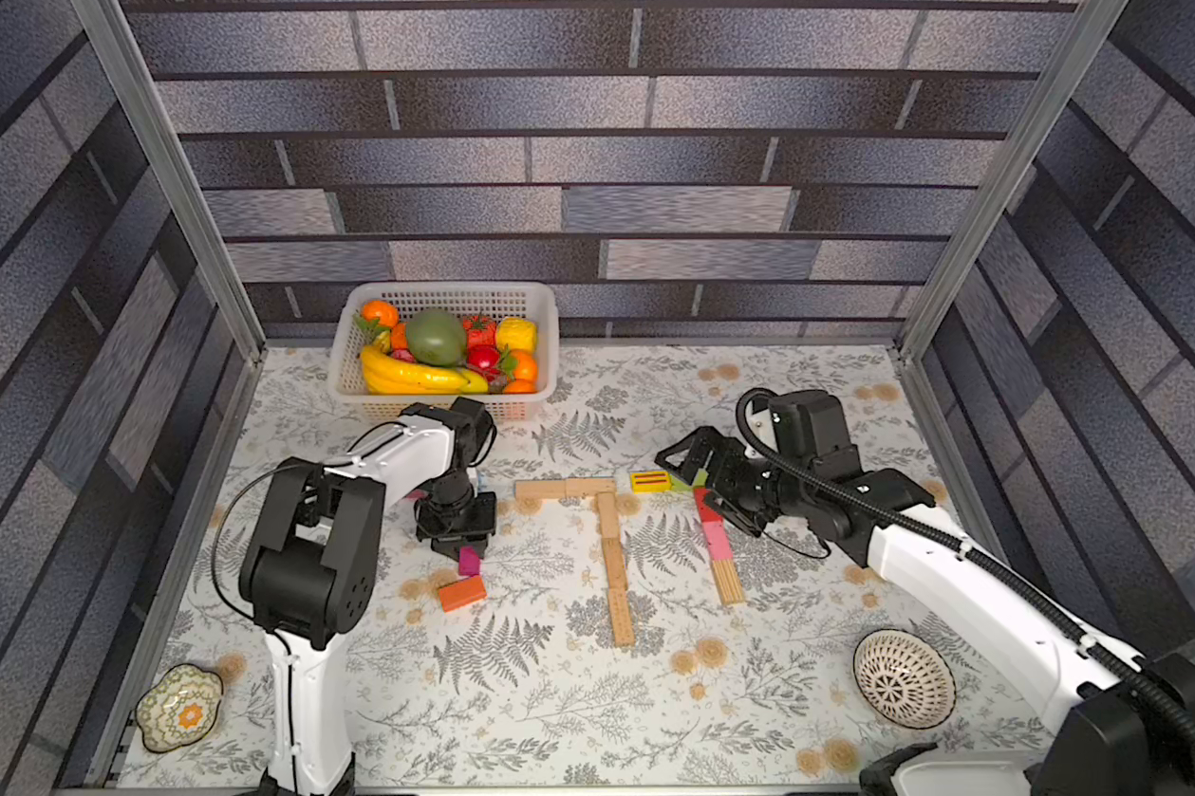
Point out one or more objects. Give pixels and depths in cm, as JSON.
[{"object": "pink block", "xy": [716, 534], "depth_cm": 98.5}, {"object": "wood block near blue", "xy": [607, 505], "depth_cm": 101.7}, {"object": "yellow toy pepper", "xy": [520, 334], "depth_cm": 116.0}, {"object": "patterned ceramic bowl", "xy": [184, 704], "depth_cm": 83.8}, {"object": "white plastic basket", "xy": [537, 301], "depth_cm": 117.1}, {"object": "white perforated bowl", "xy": [902, 675], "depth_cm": 84.9}]
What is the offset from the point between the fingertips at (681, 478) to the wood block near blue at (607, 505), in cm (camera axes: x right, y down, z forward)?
-7.4, 5.9, 18.4
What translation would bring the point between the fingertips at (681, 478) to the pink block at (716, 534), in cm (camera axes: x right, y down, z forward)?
7.8, 9.6, 15.1
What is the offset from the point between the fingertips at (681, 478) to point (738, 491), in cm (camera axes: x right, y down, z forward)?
4.0, 0.3, -10.3
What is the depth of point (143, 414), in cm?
94.8
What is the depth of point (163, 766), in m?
0.80
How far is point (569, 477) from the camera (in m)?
1.05
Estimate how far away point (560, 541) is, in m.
0.98
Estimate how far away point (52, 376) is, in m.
0.77
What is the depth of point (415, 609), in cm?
92.6
